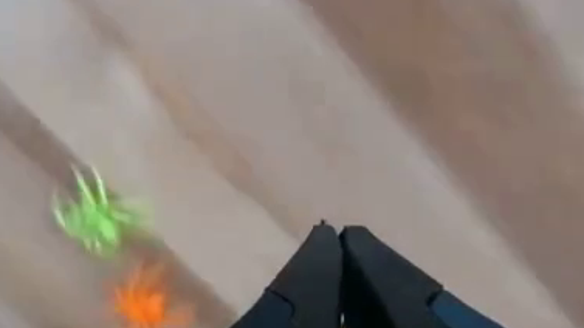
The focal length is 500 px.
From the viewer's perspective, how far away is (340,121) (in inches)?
5.90

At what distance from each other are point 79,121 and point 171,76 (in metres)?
0.034

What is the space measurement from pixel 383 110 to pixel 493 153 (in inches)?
1.39

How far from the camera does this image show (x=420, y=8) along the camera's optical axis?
13.7 centimetres

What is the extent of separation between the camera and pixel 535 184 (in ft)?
0.492

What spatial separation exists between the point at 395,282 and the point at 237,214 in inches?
3.65

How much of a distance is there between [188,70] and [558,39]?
0.105 meters

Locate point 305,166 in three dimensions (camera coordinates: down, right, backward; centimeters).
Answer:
(0.1, 0.4, -15.6)

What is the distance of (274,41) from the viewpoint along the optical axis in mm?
144

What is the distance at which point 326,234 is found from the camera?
102 mm

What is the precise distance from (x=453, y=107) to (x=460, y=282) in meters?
0.059

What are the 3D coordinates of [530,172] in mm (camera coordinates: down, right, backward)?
(3, 71, -149)

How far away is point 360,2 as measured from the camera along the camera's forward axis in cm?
13.8

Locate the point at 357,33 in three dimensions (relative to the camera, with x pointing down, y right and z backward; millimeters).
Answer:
(-37, 18, -141)

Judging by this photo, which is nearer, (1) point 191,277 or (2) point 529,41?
(2) point 529,41

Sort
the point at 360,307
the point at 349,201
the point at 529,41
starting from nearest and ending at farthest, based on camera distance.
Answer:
the point at 360,307, the point at 529,41, the point at 349,201

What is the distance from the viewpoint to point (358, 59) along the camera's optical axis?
0.143 m

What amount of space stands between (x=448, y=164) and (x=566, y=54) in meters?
0.044

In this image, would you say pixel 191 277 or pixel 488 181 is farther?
pixel 191 277

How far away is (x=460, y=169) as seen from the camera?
151 millimetres

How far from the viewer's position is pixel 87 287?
18.1 centimetres

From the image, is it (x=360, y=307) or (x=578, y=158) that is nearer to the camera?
(x=360, y=307)

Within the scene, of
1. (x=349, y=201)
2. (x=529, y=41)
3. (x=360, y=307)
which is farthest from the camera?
(x=349, y=201)
